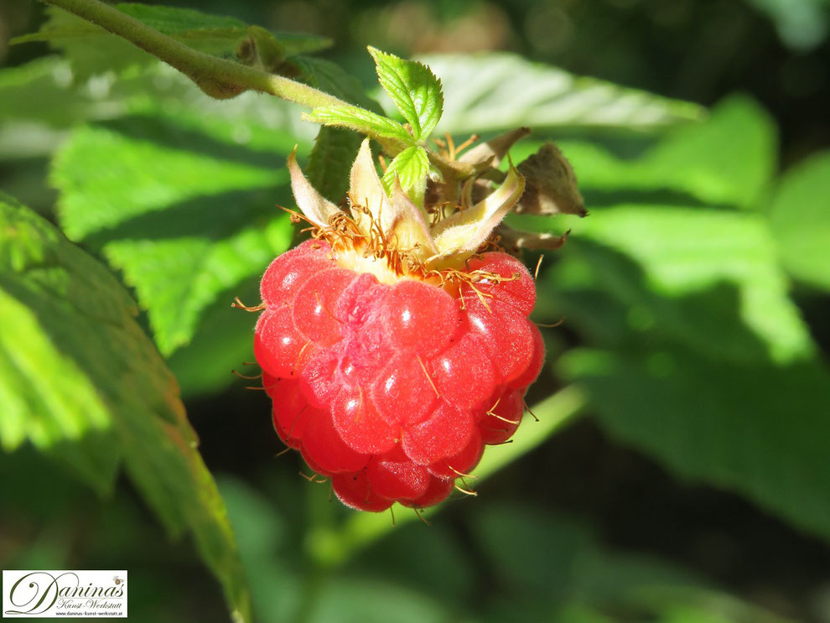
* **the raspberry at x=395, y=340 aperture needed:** 1.7 centimetres.
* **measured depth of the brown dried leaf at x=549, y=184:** 8.2 centimetres.
